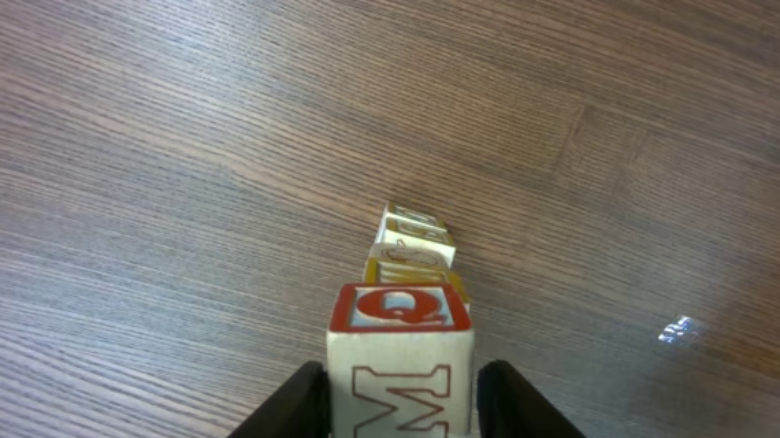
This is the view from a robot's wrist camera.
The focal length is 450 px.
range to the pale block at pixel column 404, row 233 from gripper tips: 9 centimetres
